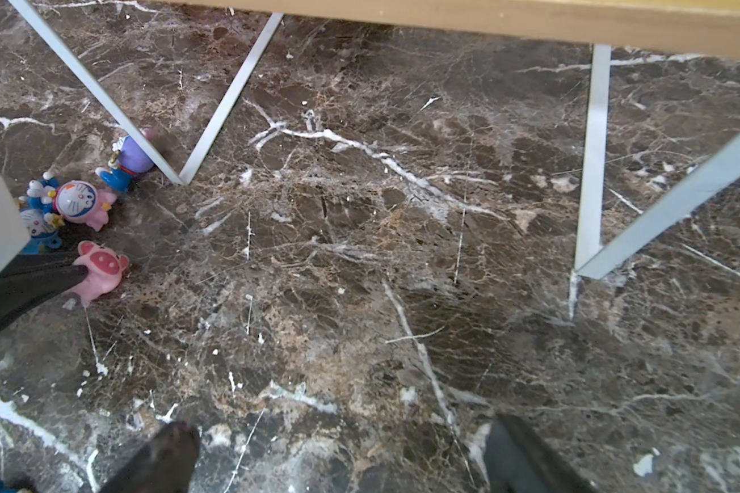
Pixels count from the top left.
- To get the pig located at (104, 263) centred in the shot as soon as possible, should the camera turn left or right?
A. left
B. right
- A. left
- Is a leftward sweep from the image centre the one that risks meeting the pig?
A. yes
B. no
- A. yes
